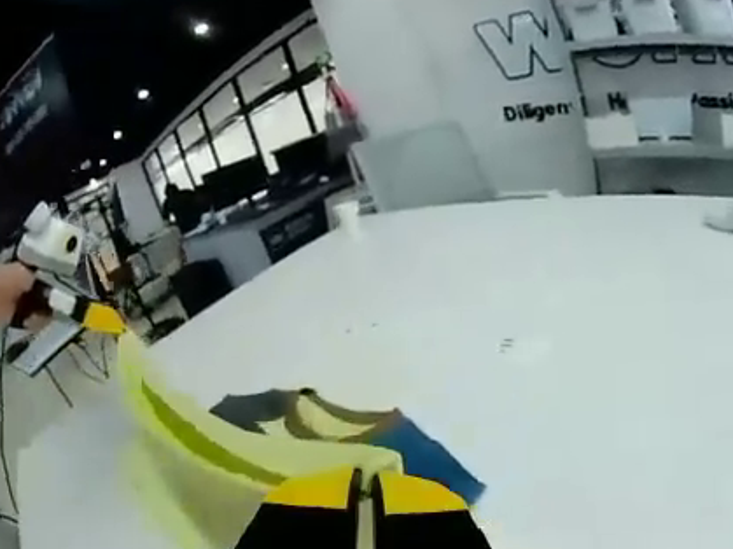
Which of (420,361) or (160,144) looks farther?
(160,144)

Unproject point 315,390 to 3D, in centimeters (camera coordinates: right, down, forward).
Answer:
(-5.8, 13.4, 41.0)

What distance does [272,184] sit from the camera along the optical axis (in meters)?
3.02

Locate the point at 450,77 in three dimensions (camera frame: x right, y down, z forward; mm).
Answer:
(587, -1381, 2279)

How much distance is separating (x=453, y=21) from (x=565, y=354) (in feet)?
8.35

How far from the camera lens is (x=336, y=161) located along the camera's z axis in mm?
2787

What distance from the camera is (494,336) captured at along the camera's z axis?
0.40m

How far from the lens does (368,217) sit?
1.18 m

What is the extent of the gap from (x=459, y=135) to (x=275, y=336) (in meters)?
1.07

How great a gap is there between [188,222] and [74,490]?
12.283 feet

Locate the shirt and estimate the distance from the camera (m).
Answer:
(303, 430), 0.345 m

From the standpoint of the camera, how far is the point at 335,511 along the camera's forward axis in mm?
75

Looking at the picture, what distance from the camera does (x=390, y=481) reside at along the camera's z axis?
91mm

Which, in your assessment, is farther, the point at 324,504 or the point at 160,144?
the point at 160,144

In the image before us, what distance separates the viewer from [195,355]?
605mm

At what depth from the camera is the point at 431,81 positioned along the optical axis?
2300 mm

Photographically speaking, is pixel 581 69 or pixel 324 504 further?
pixel 581 69

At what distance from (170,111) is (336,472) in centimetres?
616.9
